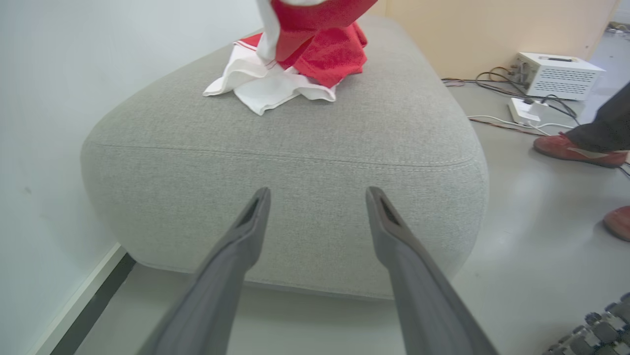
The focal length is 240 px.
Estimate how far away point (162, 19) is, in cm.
53.3
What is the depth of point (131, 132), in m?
0.287
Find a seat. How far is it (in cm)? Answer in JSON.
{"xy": [296, 162], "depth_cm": 26.1}
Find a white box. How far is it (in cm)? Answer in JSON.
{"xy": [555, 74], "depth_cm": 102.0}
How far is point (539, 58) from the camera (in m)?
1.078
